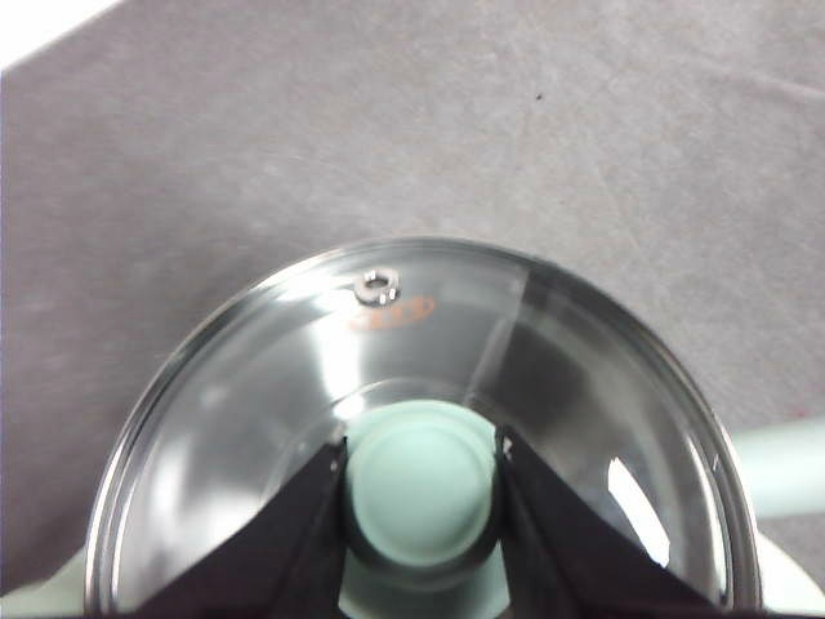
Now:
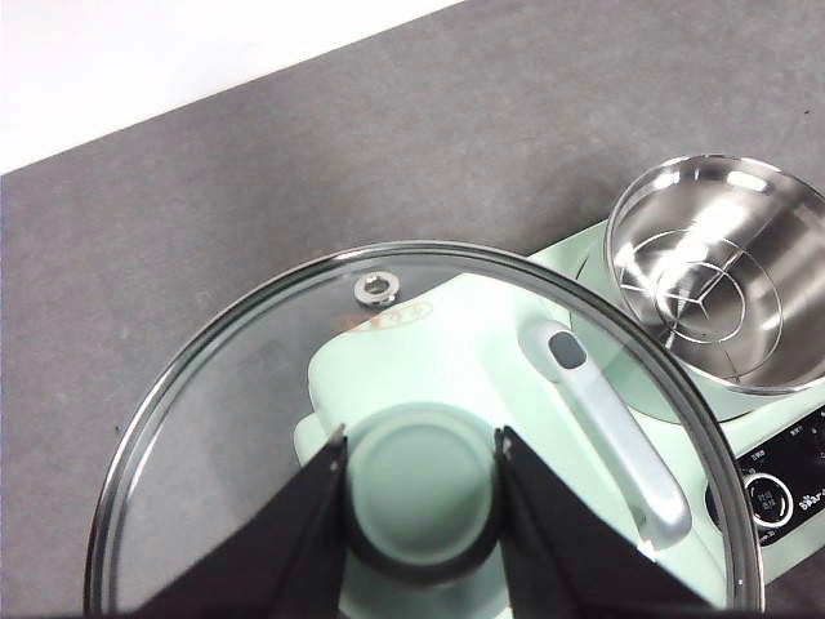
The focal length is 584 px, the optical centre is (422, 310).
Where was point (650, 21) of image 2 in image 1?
[303, 26]
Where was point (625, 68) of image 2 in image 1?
[281, 102]
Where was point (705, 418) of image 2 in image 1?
moved
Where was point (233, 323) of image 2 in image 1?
moved
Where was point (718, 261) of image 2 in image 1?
hidden
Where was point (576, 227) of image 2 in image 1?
hidden
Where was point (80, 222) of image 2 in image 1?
out of view
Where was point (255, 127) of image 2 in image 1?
out of view
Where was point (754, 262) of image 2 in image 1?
hidden
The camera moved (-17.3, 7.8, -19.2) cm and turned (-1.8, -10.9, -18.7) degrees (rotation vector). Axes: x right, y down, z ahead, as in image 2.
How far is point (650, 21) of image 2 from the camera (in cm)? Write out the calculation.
Same point in image 1: (303, 26)
Lens distortion: small
Corrected for the turn = (303, 26) rotated by (1.8, 10.9, 18.7) degrees = (513, -1)
Parallax in x = 513 - 650 = -137 px
Pixels from centre = 513 - 422 = 91 px
Depth = (focal length * move right - pixels from centre * move ahead) / parallax = (584 * (-17.3) - 91 * (-19.2)) / (-137) = (-10103.2 - (-1747.2)) / (-137) = -8356 / (-137) = 61.0 cm
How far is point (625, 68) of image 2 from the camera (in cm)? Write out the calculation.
Same point in image 1: (281, 102)
Lens distortion: small
Corrected for the turn = (281, 102) rotated by (1.8, 10.9, 18.7) degrees = (468, 69)
Parallax in x = 468 - 625 = -157 px
Pixels from centre = 468 - 422 = 46 px
Depth = (focal length * move right - pixels from centre * move ahead) / parallax = (584 * (-17.3) - 46 * (-19.2)) / (-157) = (-10103.2 - (-883.2)) / (-157) = -9220 / (-157) = 58.7 cm
